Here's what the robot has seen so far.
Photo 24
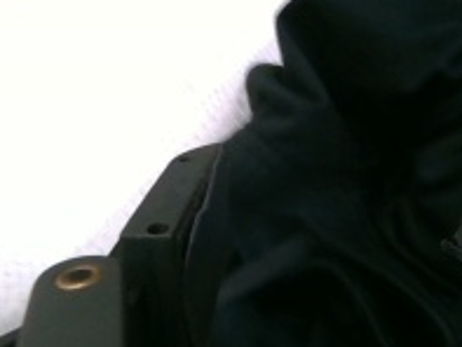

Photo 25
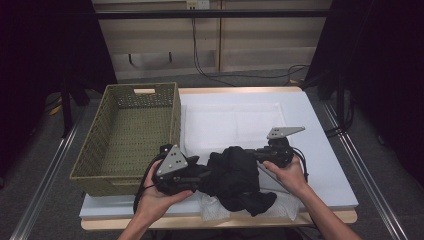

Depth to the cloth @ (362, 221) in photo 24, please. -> About 18.5 cm
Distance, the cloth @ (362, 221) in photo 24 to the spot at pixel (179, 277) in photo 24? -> About 12.5 cm
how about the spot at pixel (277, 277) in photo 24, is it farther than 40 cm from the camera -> Nope
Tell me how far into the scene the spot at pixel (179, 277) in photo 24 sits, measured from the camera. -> About 7.4 cm
